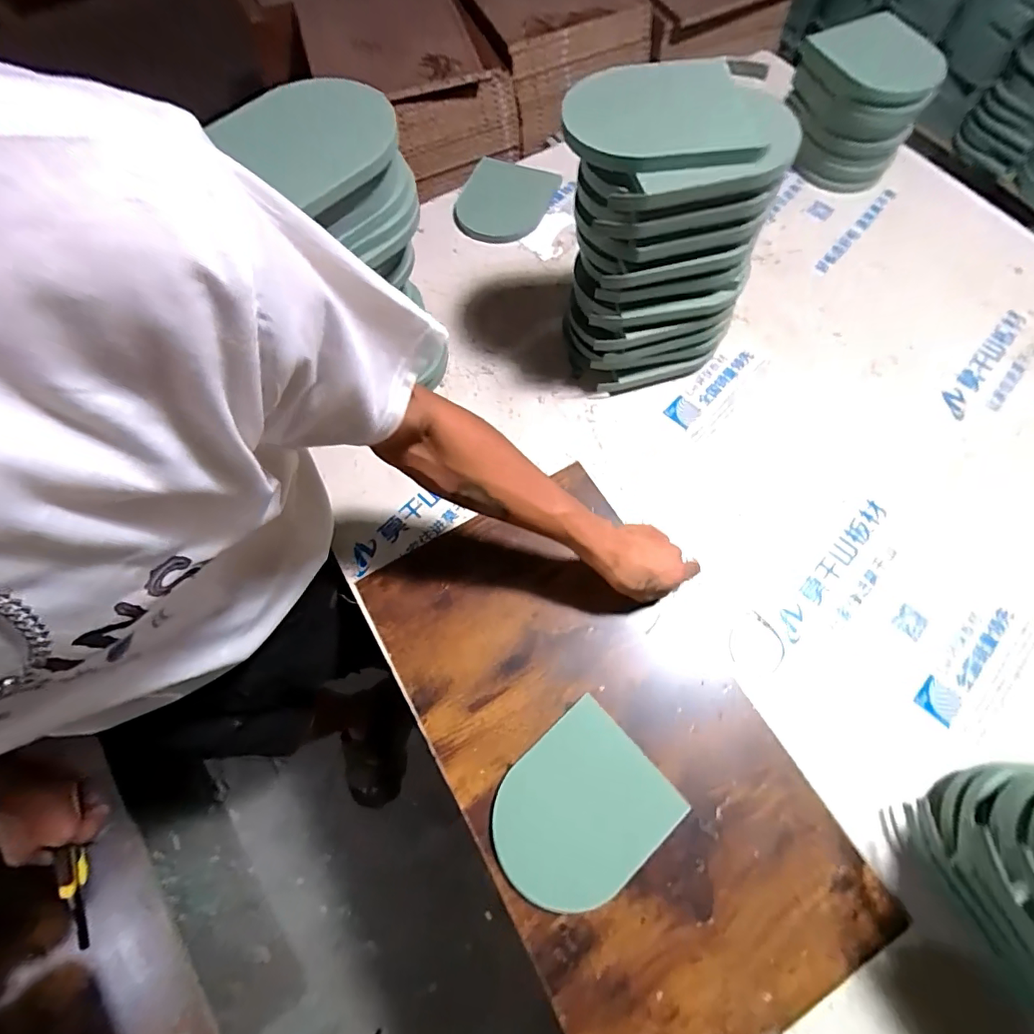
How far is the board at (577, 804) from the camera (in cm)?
51.2
